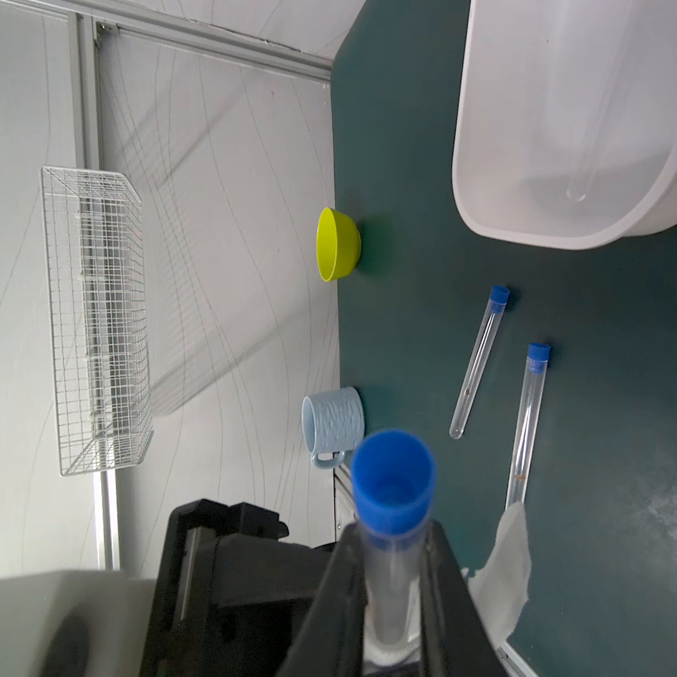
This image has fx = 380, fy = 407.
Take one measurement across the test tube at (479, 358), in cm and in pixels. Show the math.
Real size: about 16.1 cm
Edge pixels: (455, 438), (502, 286)
Apparent size = sqrt((502 - 455)^2 + (438 - 286)^2) = 159 px
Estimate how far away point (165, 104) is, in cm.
63.8
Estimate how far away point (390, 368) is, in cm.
53.6
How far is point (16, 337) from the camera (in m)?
0.560
